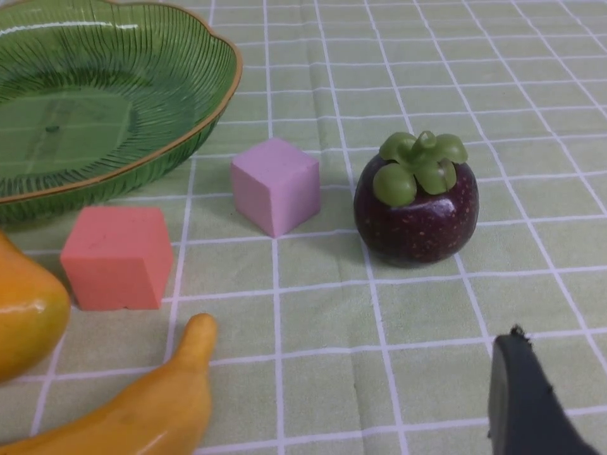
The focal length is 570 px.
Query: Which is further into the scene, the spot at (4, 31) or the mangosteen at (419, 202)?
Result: the spot at (4, 31)
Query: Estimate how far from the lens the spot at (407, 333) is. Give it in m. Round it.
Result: 0.26 m
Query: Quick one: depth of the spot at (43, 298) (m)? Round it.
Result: 0.23 m
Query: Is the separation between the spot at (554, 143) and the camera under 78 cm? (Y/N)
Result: Y
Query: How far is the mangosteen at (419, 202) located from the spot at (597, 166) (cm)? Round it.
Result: 16 cm
